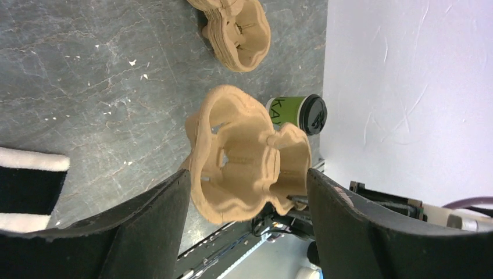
- finger-to-lid @ (314, 108) gap: 40.5 centimetres
- TCP to the brown moulded-pulp cup carrier @ (247, 163) along tool axis: 5.7 centimetres
